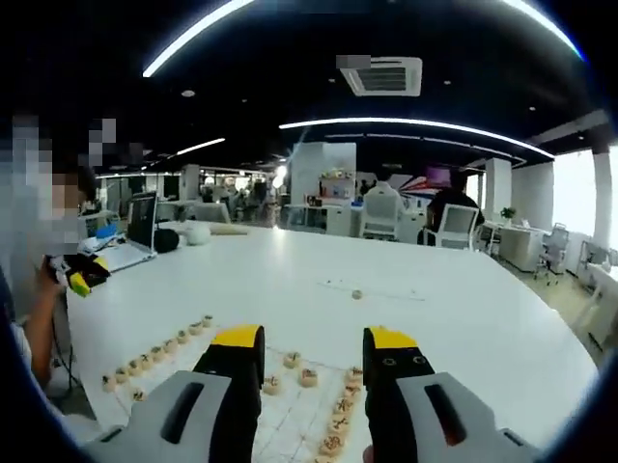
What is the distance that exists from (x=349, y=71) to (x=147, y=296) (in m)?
2.633

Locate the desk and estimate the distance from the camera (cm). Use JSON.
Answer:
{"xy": [463, 318], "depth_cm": 33.2}

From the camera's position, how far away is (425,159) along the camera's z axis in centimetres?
491.0

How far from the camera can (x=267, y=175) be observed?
5.112m

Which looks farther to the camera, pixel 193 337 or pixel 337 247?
pixel 337 247

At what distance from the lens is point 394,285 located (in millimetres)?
532

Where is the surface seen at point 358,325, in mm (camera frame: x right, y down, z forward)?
(88, 177, 359)

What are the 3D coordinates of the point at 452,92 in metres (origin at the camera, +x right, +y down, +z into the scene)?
(2.096, -2.130, 1.957)

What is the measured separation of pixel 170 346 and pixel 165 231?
2.210 ft

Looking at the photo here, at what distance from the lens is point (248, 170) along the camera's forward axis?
506.3 centimetres

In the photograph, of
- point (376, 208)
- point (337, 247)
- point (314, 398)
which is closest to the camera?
point (314, 398)

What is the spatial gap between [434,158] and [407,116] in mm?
2321

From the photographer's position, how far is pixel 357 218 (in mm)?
3340

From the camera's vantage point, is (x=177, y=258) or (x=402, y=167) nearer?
(x=177, y=258)

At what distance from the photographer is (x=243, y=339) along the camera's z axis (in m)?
0.085

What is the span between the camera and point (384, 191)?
8.533 feet

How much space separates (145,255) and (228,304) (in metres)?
0.515

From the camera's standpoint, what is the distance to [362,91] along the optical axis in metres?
2.244
